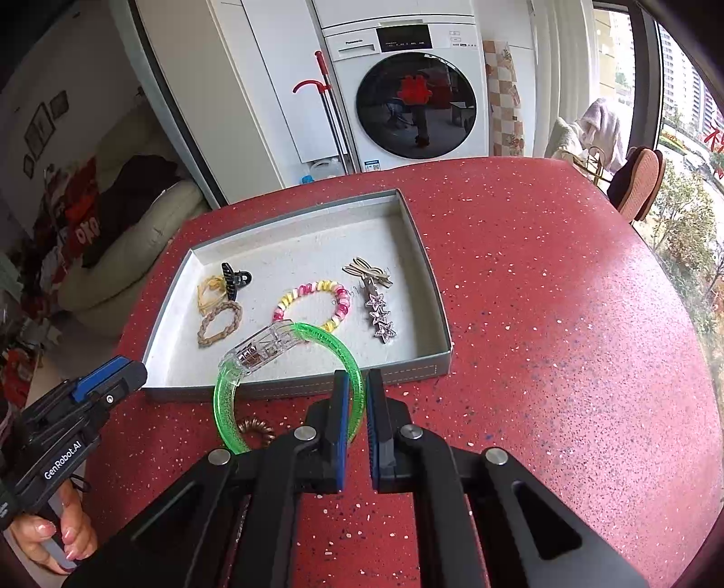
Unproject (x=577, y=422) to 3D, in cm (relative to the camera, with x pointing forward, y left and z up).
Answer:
(14.1, -16.2, -8.2)

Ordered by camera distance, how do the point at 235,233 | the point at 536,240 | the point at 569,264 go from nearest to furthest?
the point at 569,264
the point at 536,240
the point at 235,233

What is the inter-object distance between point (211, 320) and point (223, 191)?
0.90 metres

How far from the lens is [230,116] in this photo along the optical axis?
2.287 ft

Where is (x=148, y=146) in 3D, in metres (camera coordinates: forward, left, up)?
(0.930, 1.039, 0.821)

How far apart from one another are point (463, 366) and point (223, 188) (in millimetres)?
1086

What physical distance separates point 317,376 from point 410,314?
0.10 m

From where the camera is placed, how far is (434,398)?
18.5 centimetres

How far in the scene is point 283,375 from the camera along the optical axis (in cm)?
22.0

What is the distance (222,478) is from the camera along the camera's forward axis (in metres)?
0.06

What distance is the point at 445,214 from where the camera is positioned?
30.4 centimetres

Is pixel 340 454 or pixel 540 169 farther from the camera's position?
pixel 540 169

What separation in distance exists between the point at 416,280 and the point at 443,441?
189 mm

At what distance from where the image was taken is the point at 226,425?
11.9cm

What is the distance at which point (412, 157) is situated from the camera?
1073 millimetres

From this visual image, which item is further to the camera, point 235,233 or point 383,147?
point 383,147

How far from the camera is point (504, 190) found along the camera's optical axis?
0.31 metres

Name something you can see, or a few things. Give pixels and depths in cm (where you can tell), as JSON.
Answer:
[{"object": "green bangle", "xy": [290, 376]}, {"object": "tray", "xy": [407, 301], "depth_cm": 23.6}, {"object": "chair", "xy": [638, 186]}, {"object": "brown spiral hair tie", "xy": [256, 430]}, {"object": "red table", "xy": [543, 317], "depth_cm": 19.8}]
